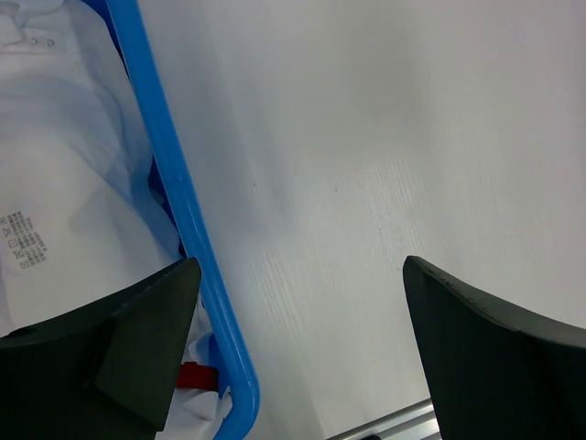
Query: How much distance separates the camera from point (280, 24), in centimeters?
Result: about 35.5 cm
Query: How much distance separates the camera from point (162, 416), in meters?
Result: about 0.112 m
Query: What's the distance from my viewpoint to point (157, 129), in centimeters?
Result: about 23.1 cm
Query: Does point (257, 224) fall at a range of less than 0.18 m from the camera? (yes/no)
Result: no
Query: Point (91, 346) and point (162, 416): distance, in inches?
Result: about 2.1 in
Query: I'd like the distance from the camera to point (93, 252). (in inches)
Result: about 10.6 in
